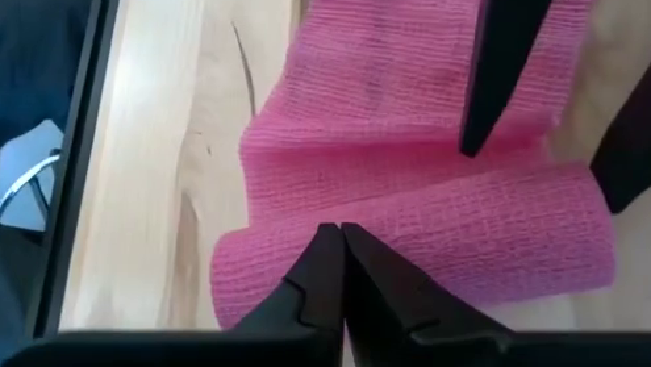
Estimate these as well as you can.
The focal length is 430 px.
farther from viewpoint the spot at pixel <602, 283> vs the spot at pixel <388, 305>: the spot at pixel <602, 283>
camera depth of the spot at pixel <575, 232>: 0.101 metres
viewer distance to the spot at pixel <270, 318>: 0.060 metres
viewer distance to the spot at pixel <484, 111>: 0.102 metres
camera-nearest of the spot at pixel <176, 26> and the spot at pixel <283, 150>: the spot at pixel <283, 150>
